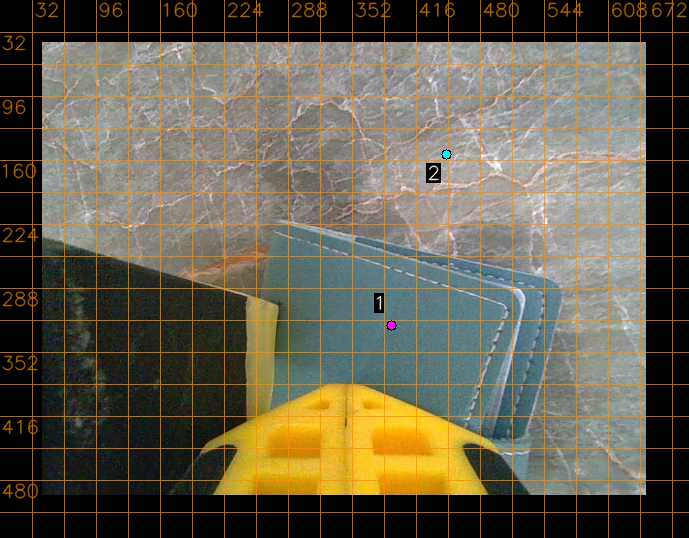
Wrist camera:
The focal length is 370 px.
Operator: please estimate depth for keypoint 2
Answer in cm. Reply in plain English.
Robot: Somewhere near 10.6 cm.
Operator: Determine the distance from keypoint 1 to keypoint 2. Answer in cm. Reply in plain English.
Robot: Estimated: 5.2 cm.
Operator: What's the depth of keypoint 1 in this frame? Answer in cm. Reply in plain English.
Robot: Maybe 9.3 cm.
